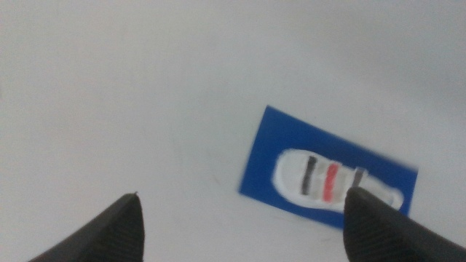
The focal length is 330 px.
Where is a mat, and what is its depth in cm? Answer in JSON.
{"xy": [274, 156], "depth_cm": 34.9}
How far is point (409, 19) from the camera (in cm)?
41.2
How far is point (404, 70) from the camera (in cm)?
39.9
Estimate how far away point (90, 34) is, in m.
0.339
